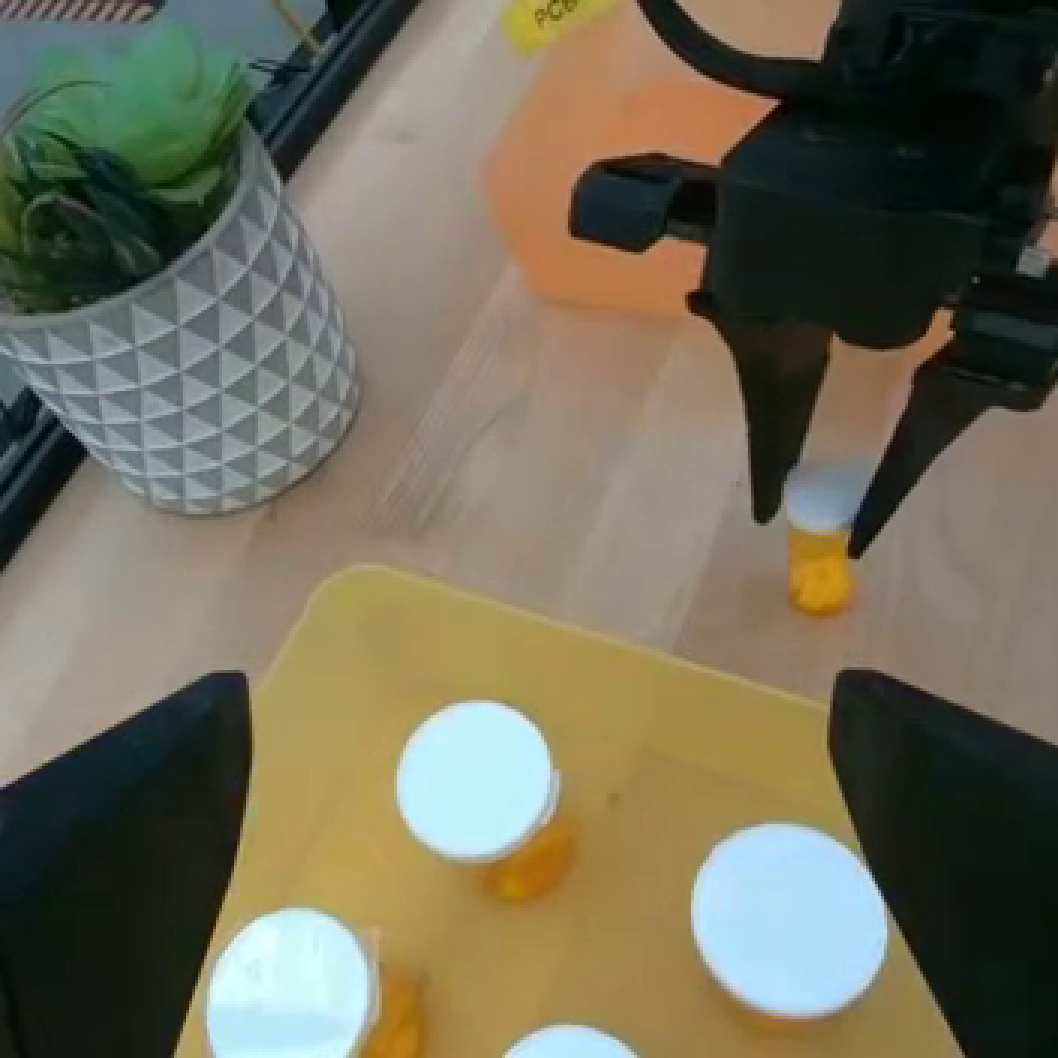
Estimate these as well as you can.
the bottle located at (x=473, y=764) broader than 20 millimetres
A: No
B: Yes
-> B
Find the depth of the bottle located at (x=473, y=764).
A: 270 millimetres
B: 1226 millimetres
C: 575 millimetres
-> A
